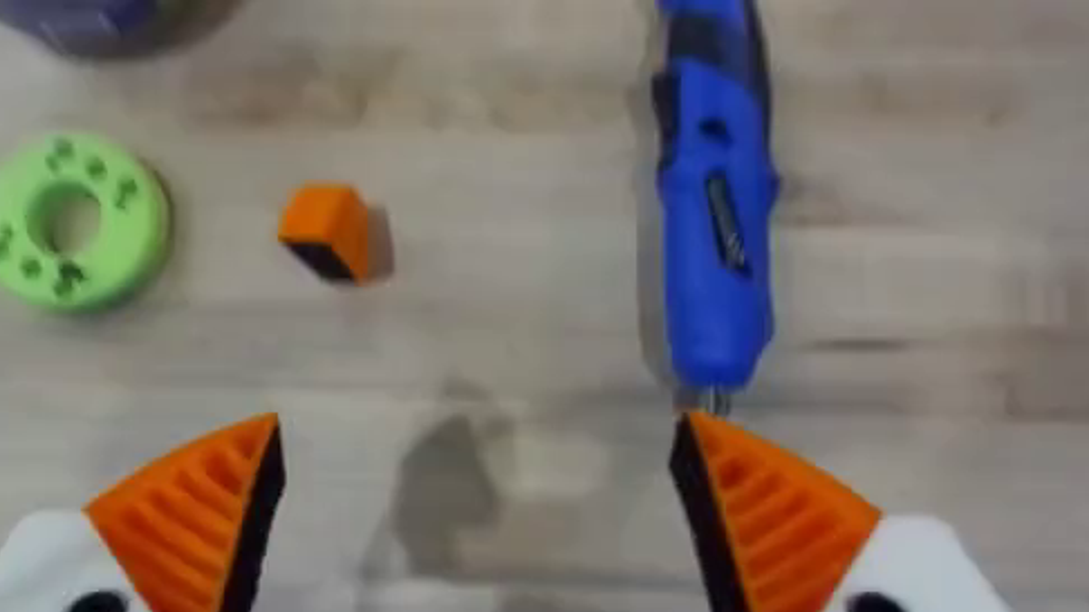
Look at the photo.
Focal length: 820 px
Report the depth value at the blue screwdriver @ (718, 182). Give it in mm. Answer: 358
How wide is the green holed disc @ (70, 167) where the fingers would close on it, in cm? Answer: 8.7
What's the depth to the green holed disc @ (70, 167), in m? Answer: 0.396
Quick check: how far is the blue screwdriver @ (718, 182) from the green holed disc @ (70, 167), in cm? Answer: 30.3
